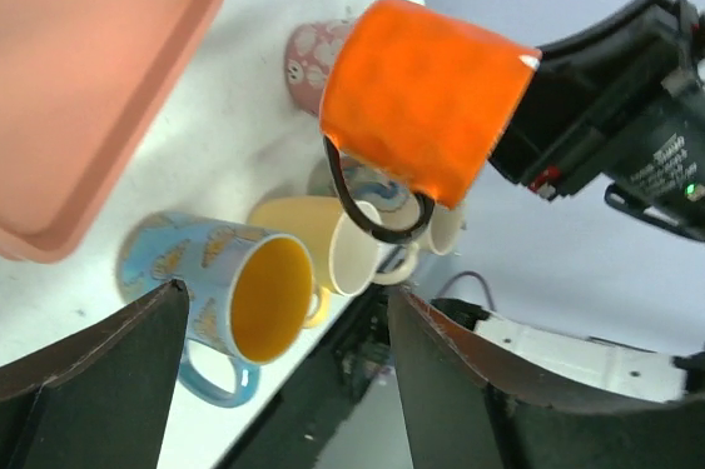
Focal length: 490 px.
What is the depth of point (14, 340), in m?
0.298
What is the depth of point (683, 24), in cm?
20.8
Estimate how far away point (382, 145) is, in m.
0.234
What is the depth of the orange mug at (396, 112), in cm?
22.7
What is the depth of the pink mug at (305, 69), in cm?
42.7
